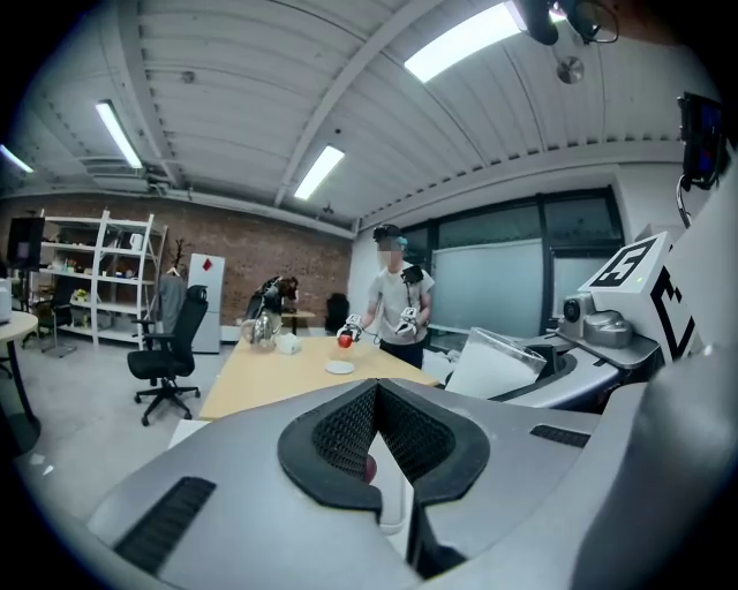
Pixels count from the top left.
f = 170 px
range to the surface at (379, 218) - 3.25 m
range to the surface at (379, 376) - 0.82 m
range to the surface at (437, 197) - 2.26 m
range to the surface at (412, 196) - 2.63 m
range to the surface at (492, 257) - 2.03 m
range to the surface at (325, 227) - 3.41 m
